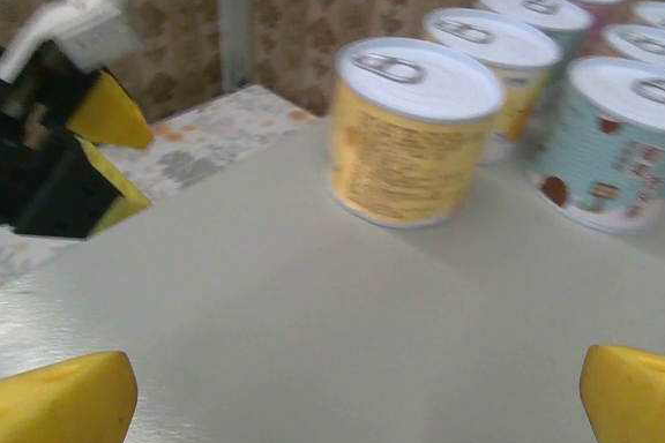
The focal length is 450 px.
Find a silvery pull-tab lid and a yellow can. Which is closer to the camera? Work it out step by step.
Silvery pull-tab lid: at (400, 70), depth ≈ 20.5 cm
Yellow can: at (415, 105), depth ≈ 18.4 cm
Comparison: 18.4 < 20.5
Closer to the camera: yellow can
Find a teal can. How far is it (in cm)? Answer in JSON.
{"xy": [633, 129], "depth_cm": 19.6}
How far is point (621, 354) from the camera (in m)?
0.083
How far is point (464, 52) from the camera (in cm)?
22.7
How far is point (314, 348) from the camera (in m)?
0.162
